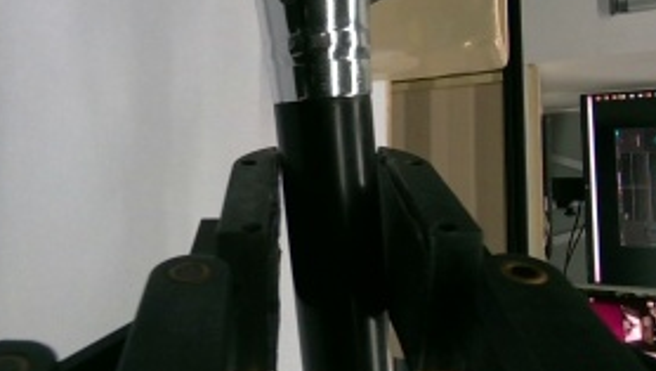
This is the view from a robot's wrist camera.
Q1. is the black handle seen at (329, 232) more distant from the lens than the spot at (584, 112)
A1. nope

Q2. Could you estimate how far the spot at (449, 161) is from the camera?
A2. 1504 mm

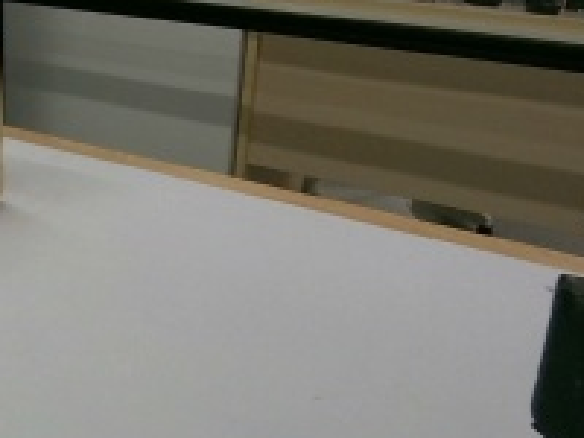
Q3. is the spot at (103, 54) more distant from the lens than the spot at (401, 267)
A3. yep

Q4. Could you estimate how far the spot at (94, 346) is from the camera?
A4. 277 mm

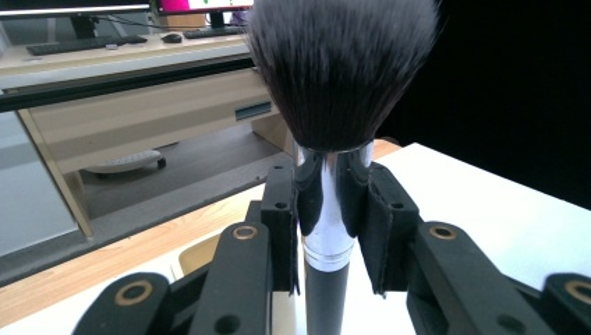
Q5. is the spot at (441, 126) more distant from the lens than the brush seen at (328, 140)
A5. yep

Q6. Could you estimate how far the spot at (392, 59) is from the camera?
A6. 64 mm

